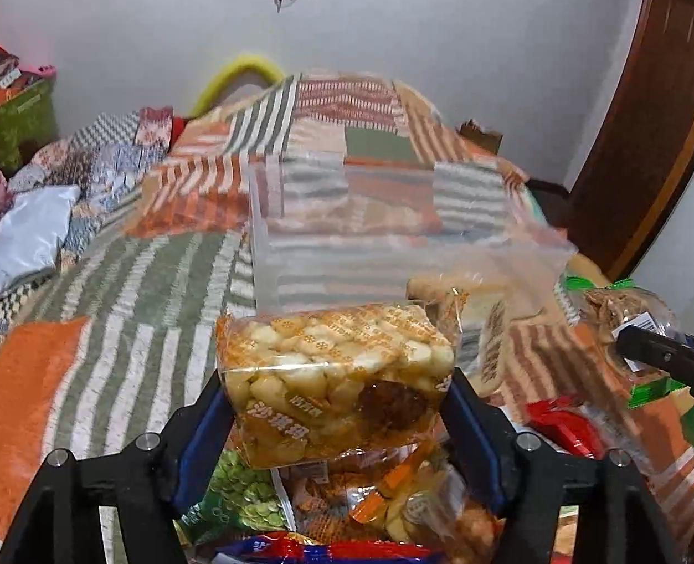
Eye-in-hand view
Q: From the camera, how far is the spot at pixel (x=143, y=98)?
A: 118.4 centimeters
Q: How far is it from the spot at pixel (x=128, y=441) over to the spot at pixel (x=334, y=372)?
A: 15.0 centimeters
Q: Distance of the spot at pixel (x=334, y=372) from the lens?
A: 9.3 centimeters
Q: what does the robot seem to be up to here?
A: it seems to be picking up snack packs and putting them in the clear plastic bin.
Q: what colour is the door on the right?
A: the door is dark brown.
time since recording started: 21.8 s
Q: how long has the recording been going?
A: 21.8 seconds
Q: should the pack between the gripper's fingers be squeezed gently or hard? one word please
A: gently
